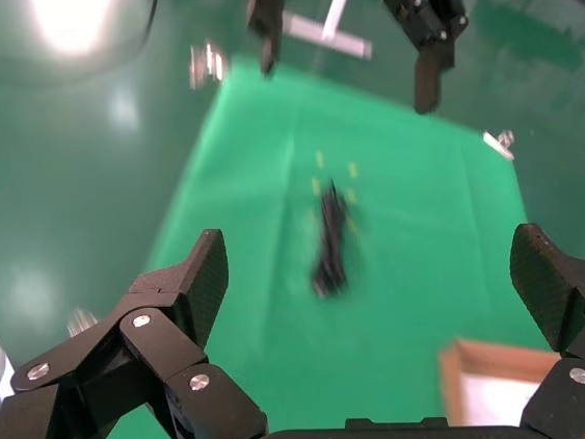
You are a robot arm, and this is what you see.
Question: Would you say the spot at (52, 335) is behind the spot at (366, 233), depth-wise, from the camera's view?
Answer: No.

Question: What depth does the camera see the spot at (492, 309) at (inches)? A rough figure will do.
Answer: 25 inches.

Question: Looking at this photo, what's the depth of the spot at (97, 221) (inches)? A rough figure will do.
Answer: 21 inches.

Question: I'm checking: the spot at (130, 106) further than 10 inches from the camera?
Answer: Yes.

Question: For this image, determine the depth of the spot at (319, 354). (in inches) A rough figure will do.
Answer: 21 inches.

